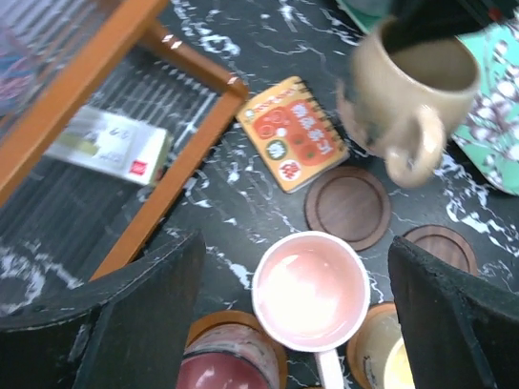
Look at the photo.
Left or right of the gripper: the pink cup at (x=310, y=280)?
Right
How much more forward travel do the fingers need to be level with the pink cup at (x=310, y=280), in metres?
0.091 m
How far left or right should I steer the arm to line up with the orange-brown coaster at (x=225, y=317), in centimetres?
Left: 6.7 cm
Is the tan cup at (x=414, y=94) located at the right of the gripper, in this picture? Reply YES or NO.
YES
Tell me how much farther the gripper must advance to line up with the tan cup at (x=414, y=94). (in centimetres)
12.8 cm
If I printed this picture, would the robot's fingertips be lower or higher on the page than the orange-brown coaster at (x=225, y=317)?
Higher
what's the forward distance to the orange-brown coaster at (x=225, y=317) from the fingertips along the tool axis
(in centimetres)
5.7 cm
